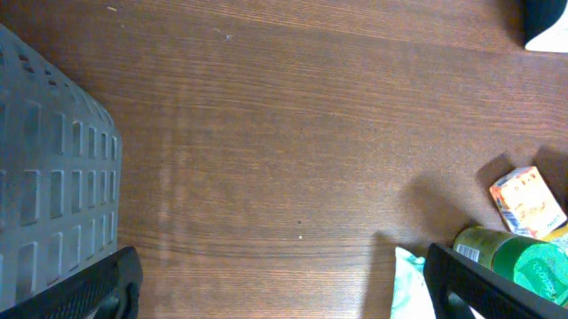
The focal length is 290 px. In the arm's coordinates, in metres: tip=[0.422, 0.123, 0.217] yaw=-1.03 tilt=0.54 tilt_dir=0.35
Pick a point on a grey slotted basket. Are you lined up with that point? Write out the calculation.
Grey slotted basket: at (59, 136)
Where the gripper would land: (260, 205)
Error right in the image ~ -0.130 m
Error up in the image ~ 0.054 m
Image right, in the arm's axes = (cos(yaw), sin(yaw)) = (cos(-1.03), sin(-1.03)) = (0.515, -0.857)
Image up, in the arm's axes = (-sin(yaw), cos(yaw)) = (0.857, 0.515)
Move = error right * image right + error up * image up = -0.130 * (0.515, -0.857) + 0.054 * (0.857, 0.515) = (-0.021, 0.139) m
Goal = tip + move = (0.422, 0.123) + (-0.021, 0.139) = (0.401, 0.262) m
Distance to move = sqrt((-0.021)**2 + 0.139**2) = 0.141 m
Lined up (within 0.02 m)? 0.141 >= 0.02, so no
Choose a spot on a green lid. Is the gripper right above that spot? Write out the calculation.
Green lid: at (529, 261)
Where the gripper would land: (260, 205)
Error right in the image ~ 0.251 m
Error up in the image ~ -0.047 m
Image right, in the arm's axes = (cos(yaw), sin(yaw)) = (cos(-1.03), sin(-1.03)) = (0.515, -0.857)
Image up, in the arm's axes = (-sin(yaw), cos(yaw)) = (0.857, 0.515)
Move = error right * image right + error up * image up = 0.251 * (0.515, -0.857) + (-0.047) * (0.857, 0.515) = (0.089, -0.239) m
Goal = tip + move = (0.422, 0.123) + (0.089, -0.239) = (0.511, -0.116) m
Distance to move = sqrt(0.089**2 + (-0.239)**2) = 0.255 m
Lined up (within 0.02 m)? 0.255 >= 0.02, so no
